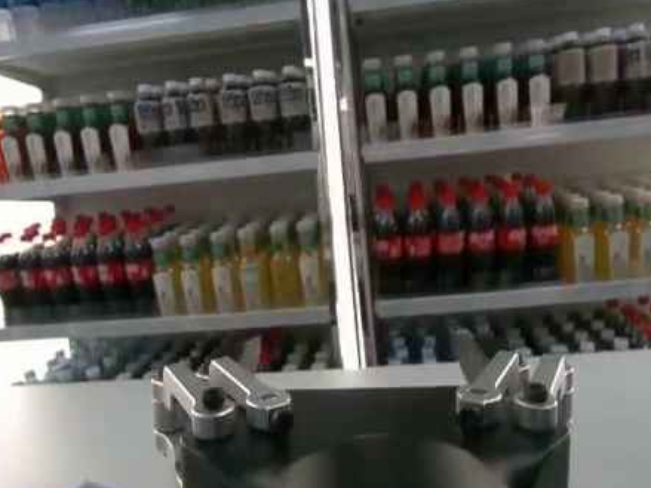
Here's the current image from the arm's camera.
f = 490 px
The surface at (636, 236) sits 1036 mm from the camera.
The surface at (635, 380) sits 511 mm from the camera.
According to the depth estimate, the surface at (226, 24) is 1112 mm from the camera.
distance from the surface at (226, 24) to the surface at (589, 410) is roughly 1048 mm
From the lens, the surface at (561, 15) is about 1292 mm away.
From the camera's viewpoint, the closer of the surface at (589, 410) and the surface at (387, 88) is the surface at (589, 410).
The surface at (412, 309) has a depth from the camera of 1114 mm.
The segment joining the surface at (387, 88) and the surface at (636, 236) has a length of 652 mm.
